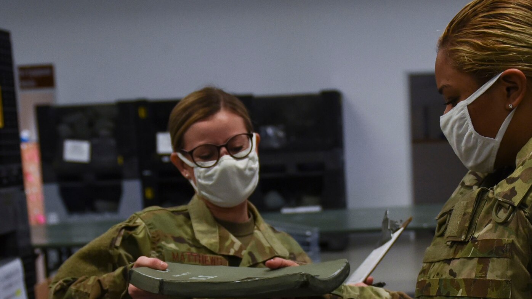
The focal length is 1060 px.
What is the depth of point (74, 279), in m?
1.914
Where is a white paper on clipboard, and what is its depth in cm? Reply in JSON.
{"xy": [352, 279], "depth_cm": 186.7}
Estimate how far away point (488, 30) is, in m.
1.483
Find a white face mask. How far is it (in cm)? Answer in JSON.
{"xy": [469, 136], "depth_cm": 155.2}
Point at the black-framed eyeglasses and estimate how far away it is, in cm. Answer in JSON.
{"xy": [215, 150], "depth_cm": 194.6}
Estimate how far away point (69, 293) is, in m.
1.876
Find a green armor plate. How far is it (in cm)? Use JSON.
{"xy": [241, 280], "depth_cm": 153.1}
